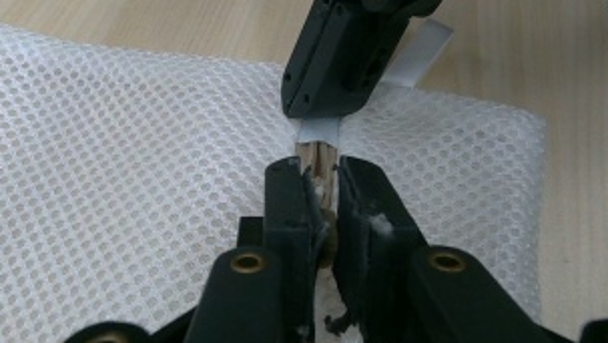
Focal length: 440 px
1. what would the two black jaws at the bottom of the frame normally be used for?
They're normally used to grip and hold objects.
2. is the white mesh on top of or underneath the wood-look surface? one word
Top
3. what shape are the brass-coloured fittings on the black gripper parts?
They're round, like small rings.
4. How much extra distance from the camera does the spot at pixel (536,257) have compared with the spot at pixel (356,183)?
About 39 mm
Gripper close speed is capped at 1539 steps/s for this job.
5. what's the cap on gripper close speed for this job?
It's capped at 1539 steps/s.
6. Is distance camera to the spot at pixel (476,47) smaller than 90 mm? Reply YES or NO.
NO
